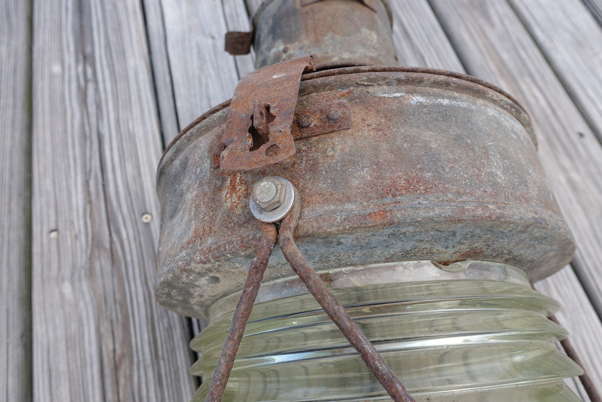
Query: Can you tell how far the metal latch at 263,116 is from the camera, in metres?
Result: 0.283 m
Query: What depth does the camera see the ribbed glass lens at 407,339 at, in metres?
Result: 0.298 m
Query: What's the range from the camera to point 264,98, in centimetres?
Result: 28.9 cm
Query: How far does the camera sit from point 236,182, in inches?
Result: 11.6 in
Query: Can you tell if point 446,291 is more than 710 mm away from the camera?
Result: no
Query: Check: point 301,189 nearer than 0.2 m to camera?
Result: no
